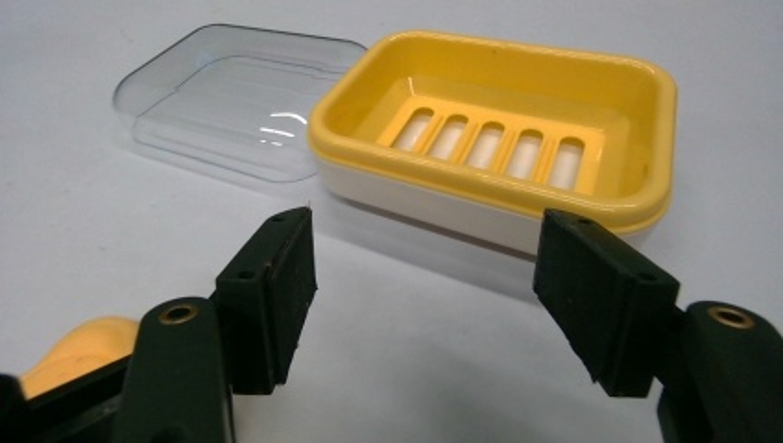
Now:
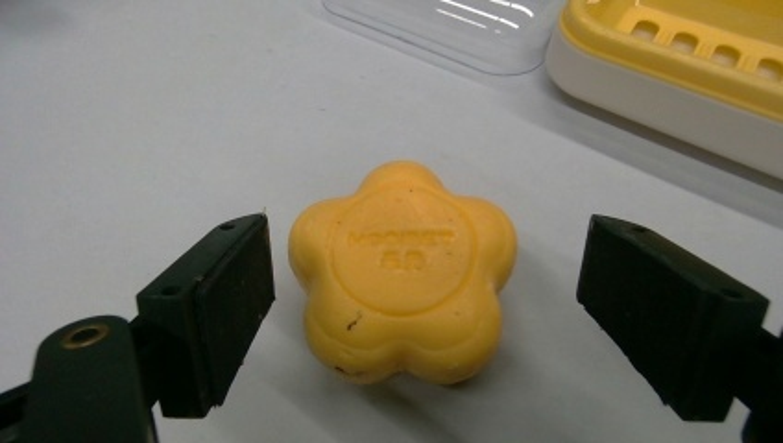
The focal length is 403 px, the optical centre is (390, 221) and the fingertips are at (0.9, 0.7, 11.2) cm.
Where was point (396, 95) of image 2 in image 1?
[179, 221]
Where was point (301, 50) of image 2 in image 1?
[98, 186]
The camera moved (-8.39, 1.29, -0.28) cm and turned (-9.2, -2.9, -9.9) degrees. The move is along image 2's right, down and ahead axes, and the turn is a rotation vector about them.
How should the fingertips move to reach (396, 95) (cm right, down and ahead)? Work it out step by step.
In image 1: (179, 221)
Lens distortion: small
Without the rotation = (179, 221) rotated by (9.2, 2.9, 9.9) degrees = (209, 122)
Parallax in x = 209 - 396 = -187 px
Pixels from centre = 209 - 390 = -181 px
Depth = (focal length · move right - pixels from centre · move ahead) / parallax = (403 · (-8.39) - (-181) · (-0.28)) / (-187) = (-3381.17 - 50.68) / (-187) = -3431.85 / (-187) = 18.4 cm
Right of the camera = (x - centre x) · depth / focal length = (396 - 390) · 18.4 / 403 = 0.3 cm
Down from the camera = (y - centre y) · depth / focal length = (95 - 221) · 18.4 / 403 = -5.8 cm
From the fingertips = (right, down, depth) - fingertips = (0.3, -5.8, 18.4) - (0.9, 0.7, 11.2) = (-0.6, -6.5, 7.2) cm
Between the fingers? no
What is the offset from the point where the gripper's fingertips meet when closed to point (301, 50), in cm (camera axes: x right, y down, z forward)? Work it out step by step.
In image 1: (98, 186)
Lens distortion: small
Without the rotation = (98, 186) rotated by (9.2, 2.9, 9.9) degrees = (134, 73)
Parallax in x = 134 - 301 = -167 px
Pixels from centre = 134 - 390 = -256 px
Depth = (focal length · move right - pixels from centre · move ahead) / parallax = (403 · (-8.39) - (-256) · (-0.28)) / (-167) = (-3381.17 - 71.68) / (-167) = -3452.85 / (-167) = 20.7 cm
Right of the camera = (x - centre x) · depth / focal length = (301 - 390) · 20.7 / 403 = -4.6 cm
Down from the camera = (y - centre y) · depth / focal length = (50 - 221) · 20.7 / 403 = -8.8 cm
From the fingertips = (right, down, depth) - fingertips = (-4.6, -8.8, 20.7) - (0.9, 0.7, 11.2) = (-5.5, -9.5, 9.5) cm
Between the fingers? no
